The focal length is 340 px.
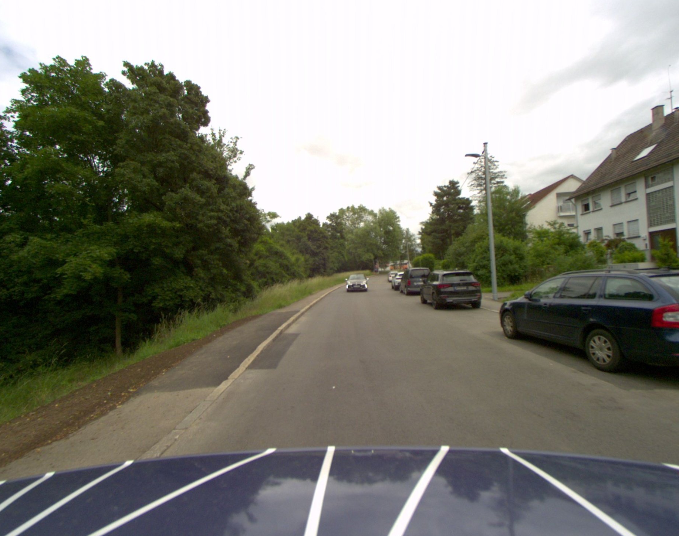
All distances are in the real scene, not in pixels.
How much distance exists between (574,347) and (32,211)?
65.4 feet

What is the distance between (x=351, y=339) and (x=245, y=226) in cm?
771

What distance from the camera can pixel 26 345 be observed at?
1265cm

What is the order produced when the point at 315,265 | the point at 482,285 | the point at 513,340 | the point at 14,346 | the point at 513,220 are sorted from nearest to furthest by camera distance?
the point at 513,340 < the point at 14,346 < the point at 482,285 < the point at 513,220 < the point at 315,265

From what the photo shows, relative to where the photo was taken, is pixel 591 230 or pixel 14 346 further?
pixel 591 230

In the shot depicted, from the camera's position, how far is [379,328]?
1250 cm

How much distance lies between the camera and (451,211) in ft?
198

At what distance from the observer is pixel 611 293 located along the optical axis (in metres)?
15.0

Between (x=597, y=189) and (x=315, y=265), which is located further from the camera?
(x=315, y=265)

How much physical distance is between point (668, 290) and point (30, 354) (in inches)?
983

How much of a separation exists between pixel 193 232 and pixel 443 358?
40.9ft

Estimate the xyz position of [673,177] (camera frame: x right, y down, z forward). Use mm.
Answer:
(21815, -5917, 22788)

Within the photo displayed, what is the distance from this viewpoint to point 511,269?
21.4 meters

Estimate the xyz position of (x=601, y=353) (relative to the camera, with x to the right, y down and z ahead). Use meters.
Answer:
(3.76, 1.24, 4.90)

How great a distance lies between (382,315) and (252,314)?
619 cm

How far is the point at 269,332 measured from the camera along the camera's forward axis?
31.2 ft

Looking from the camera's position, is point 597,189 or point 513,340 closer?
point 513,340

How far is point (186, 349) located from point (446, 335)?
25.7 feet

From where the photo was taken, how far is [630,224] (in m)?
26.4

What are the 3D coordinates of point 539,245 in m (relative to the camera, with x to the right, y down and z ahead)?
(17.44, -1.96, 29.97)

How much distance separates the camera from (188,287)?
13443 mm

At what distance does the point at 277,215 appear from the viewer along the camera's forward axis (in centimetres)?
3255

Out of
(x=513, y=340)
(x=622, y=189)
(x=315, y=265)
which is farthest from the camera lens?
(x=315, y=265)
